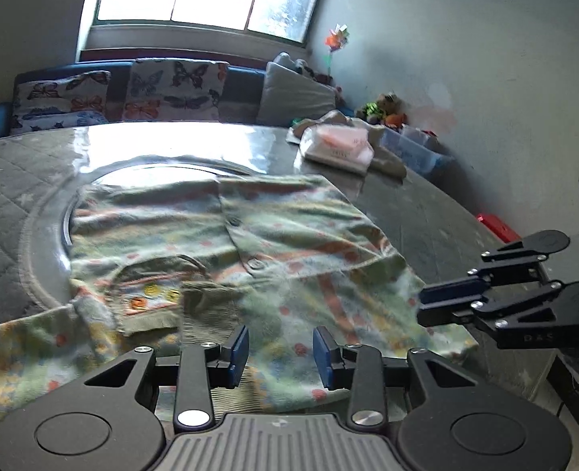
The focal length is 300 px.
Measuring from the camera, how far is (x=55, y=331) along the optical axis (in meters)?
0.135

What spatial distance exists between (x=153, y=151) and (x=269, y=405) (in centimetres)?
40.1

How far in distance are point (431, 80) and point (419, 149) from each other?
610 millimetres

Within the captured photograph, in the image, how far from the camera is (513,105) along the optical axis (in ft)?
4.038

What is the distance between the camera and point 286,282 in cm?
22.1

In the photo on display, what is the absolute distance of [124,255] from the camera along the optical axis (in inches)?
8.61

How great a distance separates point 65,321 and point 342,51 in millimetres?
2827

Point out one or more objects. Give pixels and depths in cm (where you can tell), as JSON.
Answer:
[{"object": "round table", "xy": [432, 219], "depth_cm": 47.5}, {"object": "glass turntable", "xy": [167, 171]}, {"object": "green shirt", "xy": [239, 235], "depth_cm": 28.0}]

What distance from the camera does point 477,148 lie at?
1.487 meters

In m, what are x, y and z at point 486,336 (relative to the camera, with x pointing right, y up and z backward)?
(0.213, -0.103, -0.256)

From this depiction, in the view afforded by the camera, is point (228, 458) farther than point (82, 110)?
No

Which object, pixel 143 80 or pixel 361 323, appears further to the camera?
pixel 143 80

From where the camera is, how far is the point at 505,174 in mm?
1355

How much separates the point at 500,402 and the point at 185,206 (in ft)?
1.014

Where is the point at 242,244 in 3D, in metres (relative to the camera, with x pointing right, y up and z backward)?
(-0.042, -0.008, -0.267)

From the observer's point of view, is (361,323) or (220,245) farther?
(220,245)

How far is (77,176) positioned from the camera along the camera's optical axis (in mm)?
307

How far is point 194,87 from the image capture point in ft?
5.263
